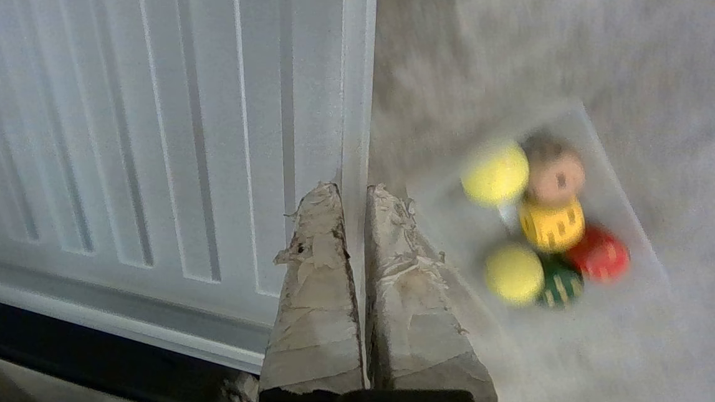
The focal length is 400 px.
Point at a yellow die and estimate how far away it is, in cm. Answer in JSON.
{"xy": [553, 225], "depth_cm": 42.3}
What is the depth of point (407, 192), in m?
0.445
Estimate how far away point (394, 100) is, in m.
0.406
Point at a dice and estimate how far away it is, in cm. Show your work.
Location: (597, 256)
Opposite edges: (584, 275), (616, 238)
Apparent size = √((616 − 584)² + (275 − 238)²) = 49 px
Real size ≈ 5.5 cm
Depth = focal length × real size / apparent size = 400 × 5.5 / 49 = 44.9 cm
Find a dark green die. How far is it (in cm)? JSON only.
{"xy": [563, 285], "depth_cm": 47.2}
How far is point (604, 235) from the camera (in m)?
0.460
